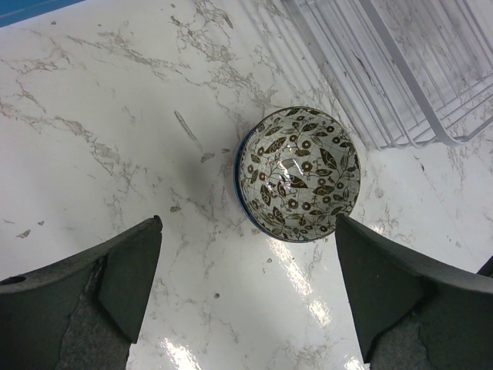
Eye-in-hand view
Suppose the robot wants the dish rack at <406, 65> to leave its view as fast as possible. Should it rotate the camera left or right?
Left.

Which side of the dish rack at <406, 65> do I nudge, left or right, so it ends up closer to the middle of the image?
Right.

